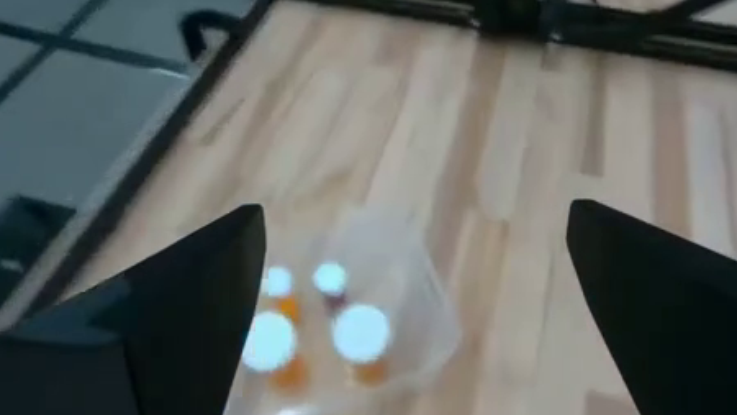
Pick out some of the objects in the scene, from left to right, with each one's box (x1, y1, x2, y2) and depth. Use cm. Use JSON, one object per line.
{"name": "orange pill bottle", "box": [241, 312, 308, 394], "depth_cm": 40.7}
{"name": "orange pill bottle", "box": [262, 266, 301, 323], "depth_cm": 45.0}
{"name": "orange pill bottle", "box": [332, 303, 391, 385], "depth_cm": 41.8}

